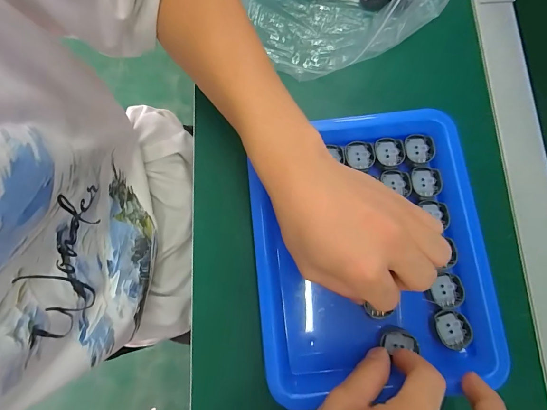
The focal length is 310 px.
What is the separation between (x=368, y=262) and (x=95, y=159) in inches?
9.49

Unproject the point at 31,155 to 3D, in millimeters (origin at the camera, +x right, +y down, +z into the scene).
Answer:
(-154, -31, 196)

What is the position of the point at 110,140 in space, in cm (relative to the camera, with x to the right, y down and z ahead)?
(-15.6, -6.2, 29.5)

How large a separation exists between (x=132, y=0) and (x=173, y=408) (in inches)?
40.29

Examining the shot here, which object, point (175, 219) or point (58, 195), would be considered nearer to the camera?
point (58, 195)

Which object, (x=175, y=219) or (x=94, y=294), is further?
(x=175, y=219)

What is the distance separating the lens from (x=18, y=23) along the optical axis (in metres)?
0.19

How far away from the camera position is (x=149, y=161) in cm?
37.9

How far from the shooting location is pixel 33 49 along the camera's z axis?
0.683 ft

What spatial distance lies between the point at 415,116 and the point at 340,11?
0.15 m

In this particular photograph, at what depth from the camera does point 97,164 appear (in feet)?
0.90

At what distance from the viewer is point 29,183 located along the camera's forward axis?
19.6 cm

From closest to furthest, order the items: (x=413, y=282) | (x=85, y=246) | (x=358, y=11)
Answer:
(x=413, y=282) < (x=85, y=246) < (x=358, y=11)

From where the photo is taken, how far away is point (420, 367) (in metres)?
0.19

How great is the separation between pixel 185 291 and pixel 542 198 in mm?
391

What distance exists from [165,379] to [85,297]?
790mm

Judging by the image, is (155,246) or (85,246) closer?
(85,246)

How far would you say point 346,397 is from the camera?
0.629ft

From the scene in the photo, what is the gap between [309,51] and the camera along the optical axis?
31.9 centimetres

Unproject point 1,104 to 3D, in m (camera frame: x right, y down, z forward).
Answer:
(-0.160, -0.059, 0.181)

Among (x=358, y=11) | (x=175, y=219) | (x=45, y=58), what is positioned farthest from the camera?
(x=175, y=219)

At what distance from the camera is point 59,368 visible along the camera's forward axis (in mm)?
240

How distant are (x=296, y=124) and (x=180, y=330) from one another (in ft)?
1.04
